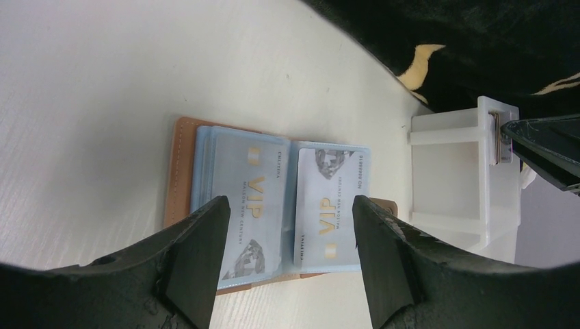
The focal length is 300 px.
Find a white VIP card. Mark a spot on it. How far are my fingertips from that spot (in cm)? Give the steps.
Where the fingertips would meet: at (290, 202), depth ≈ 14.9 cm
White VIP card: at (333, 169), depth ≈ 21.8 cm
Ahead = object depth − fingertip depth = 21.8 − 14.9 = 6.9 cm
Right of the fingertips ≈ 3.0 cm
Down from the fingertips ≈ -1.6 cm
Total distance = √(ahead² + right² + down²) = √(6.9² + 3.0² + (-1.6)²) = 7.7 cm
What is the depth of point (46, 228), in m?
0.131
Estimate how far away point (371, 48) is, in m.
0.275
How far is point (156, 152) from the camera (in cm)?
16.1
